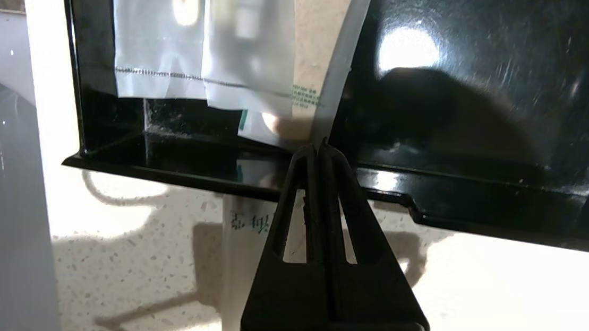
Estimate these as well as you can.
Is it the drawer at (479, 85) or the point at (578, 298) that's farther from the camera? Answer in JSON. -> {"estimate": "point at (578, 298)"}
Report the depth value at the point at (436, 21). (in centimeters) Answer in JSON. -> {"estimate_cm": 14.1}
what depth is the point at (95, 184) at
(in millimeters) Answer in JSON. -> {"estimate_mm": 196}
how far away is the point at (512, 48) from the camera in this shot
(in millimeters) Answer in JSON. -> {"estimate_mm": 140}
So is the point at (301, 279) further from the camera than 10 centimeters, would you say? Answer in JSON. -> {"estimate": false}
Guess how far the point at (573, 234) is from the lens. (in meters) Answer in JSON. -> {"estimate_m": 0.126}
